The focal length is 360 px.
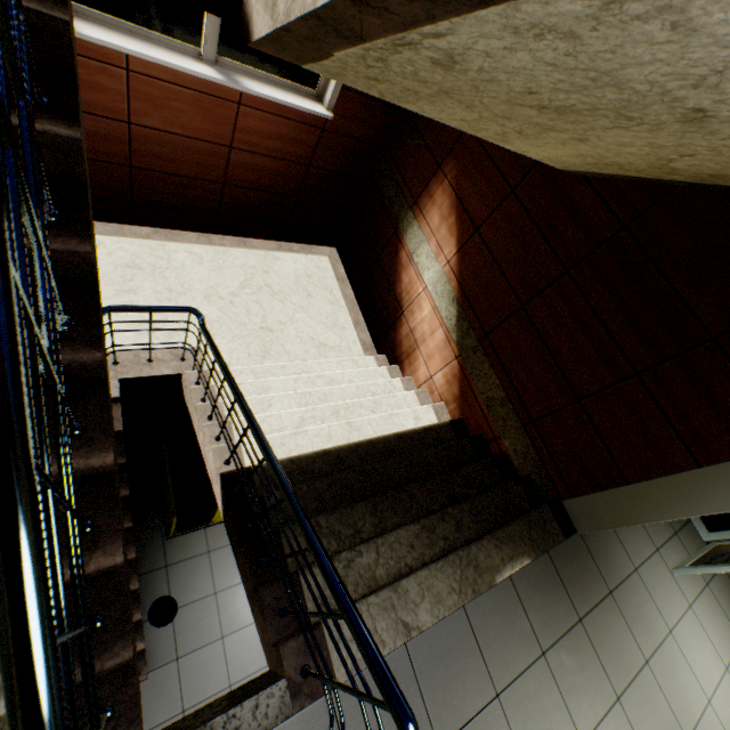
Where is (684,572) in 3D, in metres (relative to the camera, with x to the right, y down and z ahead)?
(3.04, 1.97, 3.47)

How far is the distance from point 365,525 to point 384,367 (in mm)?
2600

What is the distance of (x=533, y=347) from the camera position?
3471 millimetres

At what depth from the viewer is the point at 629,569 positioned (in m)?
3.30

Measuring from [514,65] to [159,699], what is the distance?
6.08m

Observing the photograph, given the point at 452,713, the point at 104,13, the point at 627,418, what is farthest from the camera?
the point at 104,13

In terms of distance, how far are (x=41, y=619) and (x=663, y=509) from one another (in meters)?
3.50

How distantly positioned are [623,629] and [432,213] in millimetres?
4400

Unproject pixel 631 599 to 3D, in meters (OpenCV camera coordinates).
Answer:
(2.29, 2.01, 3.14)

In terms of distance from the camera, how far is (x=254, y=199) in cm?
499

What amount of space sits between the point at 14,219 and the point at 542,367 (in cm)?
359

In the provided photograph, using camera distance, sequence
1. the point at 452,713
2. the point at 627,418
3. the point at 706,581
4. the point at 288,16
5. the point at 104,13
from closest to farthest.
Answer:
the point at 288,16
the point at 452,713
the point at 627,418
the point at 104,13
the point at 706,581

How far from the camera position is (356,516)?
108 inches

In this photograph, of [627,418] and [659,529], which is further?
[659,529]

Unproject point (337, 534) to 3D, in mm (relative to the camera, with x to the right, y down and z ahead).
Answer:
(-201, 1217, 2623)

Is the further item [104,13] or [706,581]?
[706,581]

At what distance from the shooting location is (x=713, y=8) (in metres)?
0.68

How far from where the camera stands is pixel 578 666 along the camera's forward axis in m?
2.59

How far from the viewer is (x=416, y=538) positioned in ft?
8.84

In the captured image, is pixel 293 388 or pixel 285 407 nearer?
pixel 285 407

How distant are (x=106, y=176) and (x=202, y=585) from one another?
504cm

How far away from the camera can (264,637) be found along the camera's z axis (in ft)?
6.93

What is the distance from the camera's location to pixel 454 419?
4203 mm
